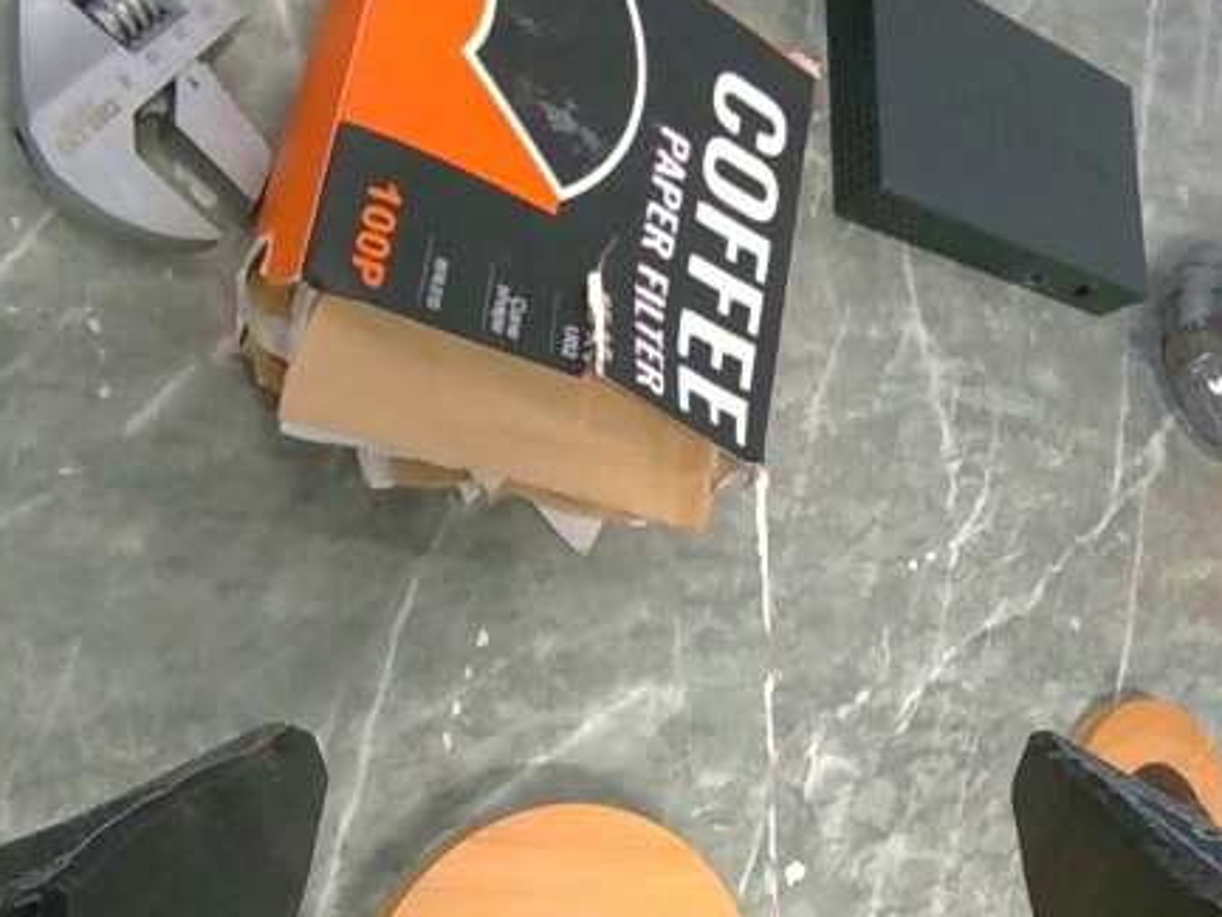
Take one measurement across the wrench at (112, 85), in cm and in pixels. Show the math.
Real size ≈ 4.5 cm
Edges: (12, 96), (214, 75)
Apparent size = √((214 − 12)² + (96 − 75)²) = 203 px
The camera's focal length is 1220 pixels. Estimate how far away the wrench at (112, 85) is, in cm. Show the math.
Depth = focal length × real size ÷ apparent size = 1220 × 4.5 ÷ 203 = 27.0 cm
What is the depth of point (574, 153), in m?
0.306
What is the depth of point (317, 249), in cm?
26.5
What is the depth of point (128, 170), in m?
0.280
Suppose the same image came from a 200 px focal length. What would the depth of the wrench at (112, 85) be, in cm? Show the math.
Depth = focal length × real size ÷ apparent size = 200 × 4.5 ÷ 203 = 4.4 cm
